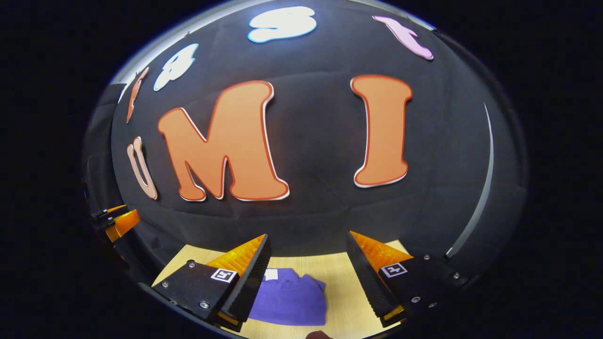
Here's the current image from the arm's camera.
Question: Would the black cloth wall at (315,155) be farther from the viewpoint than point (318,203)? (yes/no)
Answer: No.

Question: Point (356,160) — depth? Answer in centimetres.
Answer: In camera coordinates, point (356,160) has a depth of 30.7 cm.

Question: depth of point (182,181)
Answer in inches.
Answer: Measured from the camera, point (182,181) is 12.9 in away.

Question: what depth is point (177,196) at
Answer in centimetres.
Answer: Point (177,196) is at a depth of 34.6 cm.

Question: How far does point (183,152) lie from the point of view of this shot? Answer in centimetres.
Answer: Looking through the camera, point (183,152) is about 29.5 cm away.

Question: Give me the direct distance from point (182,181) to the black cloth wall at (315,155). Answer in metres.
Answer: As the crow flies, point (182,181) to the black cloth wall at (315,155) is 0.372 m.

